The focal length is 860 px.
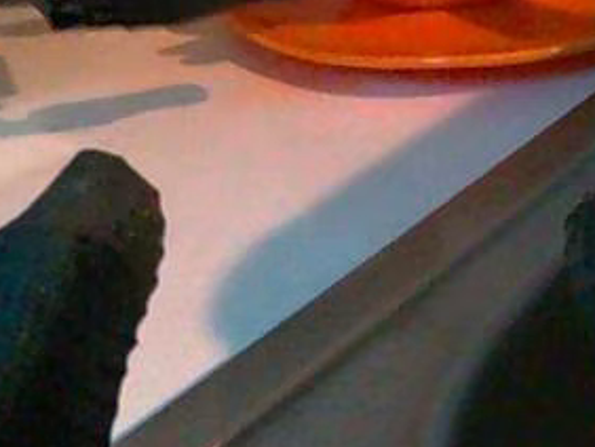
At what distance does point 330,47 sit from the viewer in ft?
1.007

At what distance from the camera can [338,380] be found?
0.178m

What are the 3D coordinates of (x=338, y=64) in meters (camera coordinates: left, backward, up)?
(-0.014, -0.283, 0.054)

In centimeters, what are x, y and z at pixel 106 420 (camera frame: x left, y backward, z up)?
(1.8, -8.3, -1.9)

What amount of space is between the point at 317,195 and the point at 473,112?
6.2 centimetres

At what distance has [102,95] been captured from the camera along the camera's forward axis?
0.331 m

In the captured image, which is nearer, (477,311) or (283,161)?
(477,311)

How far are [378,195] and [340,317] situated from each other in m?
0.055

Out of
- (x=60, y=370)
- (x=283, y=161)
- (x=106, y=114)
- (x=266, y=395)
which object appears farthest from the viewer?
(x=106, y=114)

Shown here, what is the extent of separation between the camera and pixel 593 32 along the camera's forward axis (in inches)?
10.83

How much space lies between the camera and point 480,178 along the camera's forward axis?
233 millimetres

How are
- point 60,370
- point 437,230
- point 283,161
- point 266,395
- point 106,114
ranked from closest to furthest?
point 60,370
point 266,395
point 437,230
point 283,161
point 106,114

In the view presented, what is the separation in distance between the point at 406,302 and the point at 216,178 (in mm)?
90

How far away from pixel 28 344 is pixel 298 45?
25.4cm

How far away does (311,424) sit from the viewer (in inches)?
6.69

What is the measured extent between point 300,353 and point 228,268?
4.6 centimetres

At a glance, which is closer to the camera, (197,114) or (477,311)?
(477,311)

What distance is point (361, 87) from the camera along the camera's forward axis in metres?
0.293

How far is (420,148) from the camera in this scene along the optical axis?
254mm

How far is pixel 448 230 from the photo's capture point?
21.5 cm

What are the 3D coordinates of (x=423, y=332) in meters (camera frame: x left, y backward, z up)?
(-0.028, -0.188, -0.024)

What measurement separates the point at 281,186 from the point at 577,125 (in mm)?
91

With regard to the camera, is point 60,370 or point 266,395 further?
point 266,395
